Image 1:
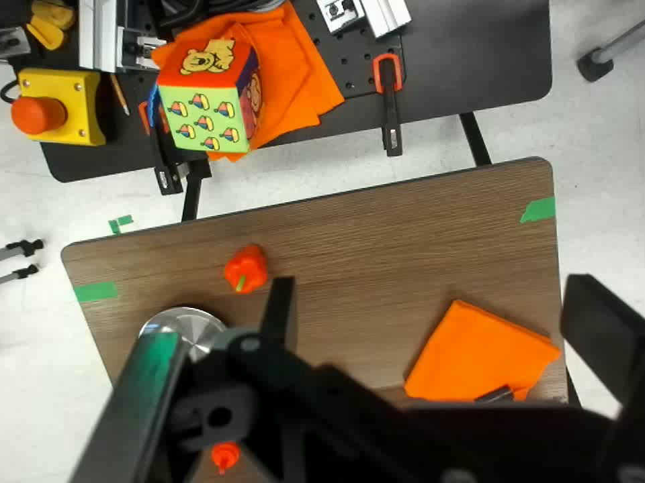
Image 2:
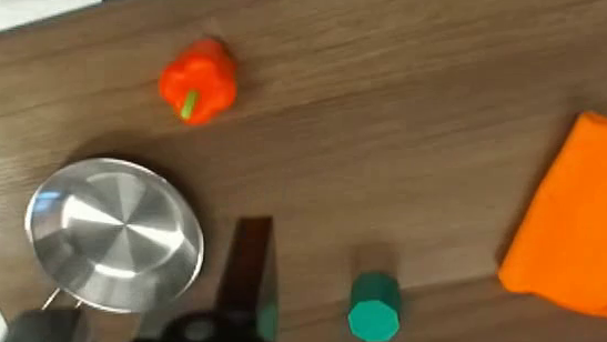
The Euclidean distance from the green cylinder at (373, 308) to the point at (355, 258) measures 4.7 cm.
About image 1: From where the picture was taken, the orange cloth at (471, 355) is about 64.7 cm away.
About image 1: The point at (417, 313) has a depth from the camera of 64.9 cm.
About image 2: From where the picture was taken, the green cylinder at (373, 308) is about 62.1 cm away.
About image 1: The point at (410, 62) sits 54.3 cm from the camera.
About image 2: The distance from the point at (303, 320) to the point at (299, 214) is 10.1 cm.
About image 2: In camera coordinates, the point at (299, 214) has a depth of 63.8 cm.
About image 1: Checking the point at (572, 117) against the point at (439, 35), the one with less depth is the point at (439, 35).
